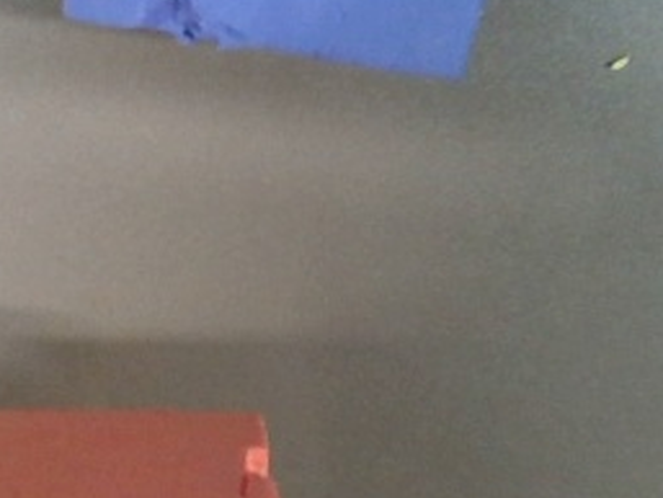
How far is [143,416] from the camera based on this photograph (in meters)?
0.163

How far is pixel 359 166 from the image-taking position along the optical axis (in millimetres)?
221

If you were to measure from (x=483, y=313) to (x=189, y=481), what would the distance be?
114 millimetres

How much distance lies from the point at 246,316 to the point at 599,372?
0.085 meters

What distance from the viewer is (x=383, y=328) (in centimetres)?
23.4

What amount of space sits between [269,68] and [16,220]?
6.3cm

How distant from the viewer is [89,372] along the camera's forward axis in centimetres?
22.4

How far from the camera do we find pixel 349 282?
22.9cm

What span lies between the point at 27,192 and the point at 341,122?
69 millimetres

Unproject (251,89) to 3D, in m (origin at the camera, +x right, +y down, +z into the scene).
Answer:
(-0.017, -0.033, 0.211)

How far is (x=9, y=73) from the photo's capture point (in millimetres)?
199

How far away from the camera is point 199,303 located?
22.4 cm

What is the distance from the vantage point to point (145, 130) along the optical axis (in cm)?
20.9

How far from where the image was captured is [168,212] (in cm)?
21.6

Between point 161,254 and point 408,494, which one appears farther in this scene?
point 408,494

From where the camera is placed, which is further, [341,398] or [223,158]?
[341,398]

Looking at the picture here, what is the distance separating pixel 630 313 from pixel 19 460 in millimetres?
154

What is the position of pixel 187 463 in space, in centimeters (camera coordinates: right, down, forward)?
(-2.1, 3.2, 14.6)

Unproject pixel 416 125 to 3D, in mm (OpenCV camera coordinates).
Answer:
(17, -26, 221)

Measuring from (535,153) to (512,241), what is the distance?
2.0cm
